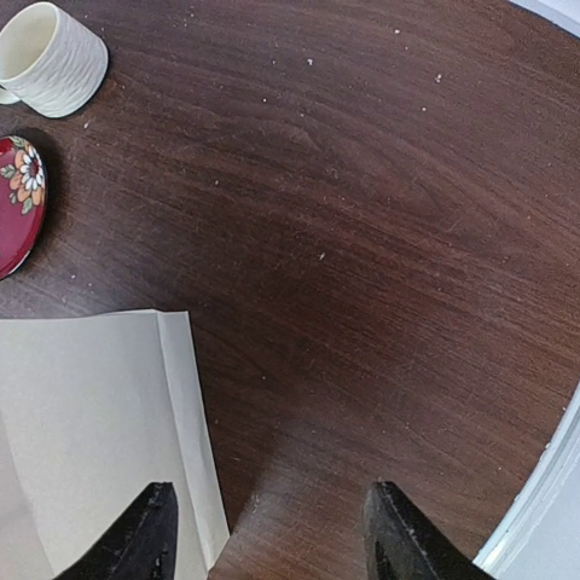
Input: To get my fingers lined up with the cream mug, which way and how far do I move sideways?
Output: Left 19.1 centimeters
Input: How far in front of the end effector tip, along its axis, is the cream mug?
Output: Roughly 28.0 centimeters
Input: Which direction along the image's vertical axis must the gripper shift to point at the cream mug?
Output: Up
